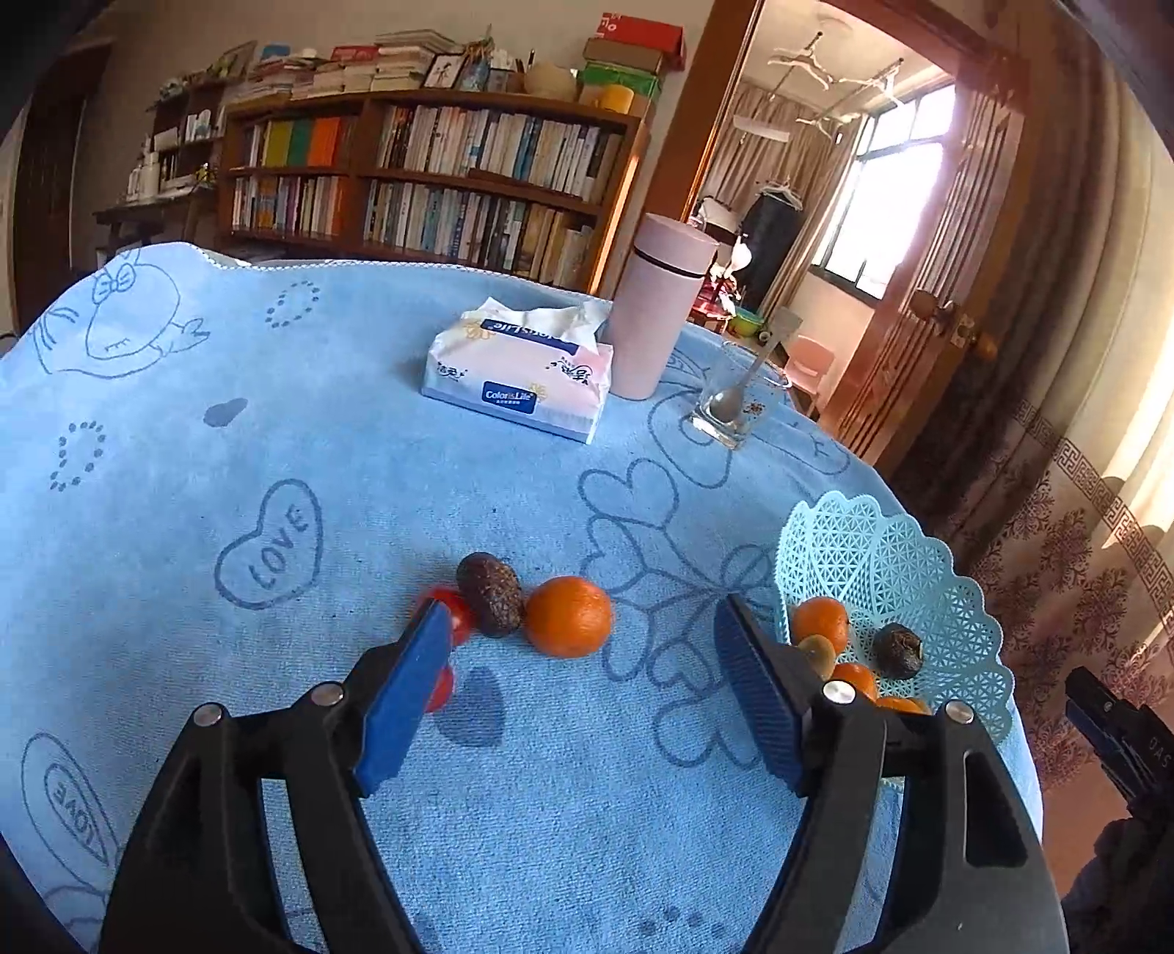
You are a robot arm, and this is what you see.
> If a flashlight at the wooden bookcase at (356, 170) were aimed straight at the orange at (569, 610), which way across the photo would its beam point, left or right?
right
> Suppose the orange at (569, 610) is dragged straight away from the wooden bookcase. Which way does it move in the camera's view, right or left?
right
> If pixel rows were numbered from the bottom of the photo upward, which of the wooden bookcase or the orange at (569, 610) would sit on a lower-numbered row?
the orange
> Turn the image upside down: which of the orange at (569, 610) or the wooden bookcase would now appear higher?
the orange
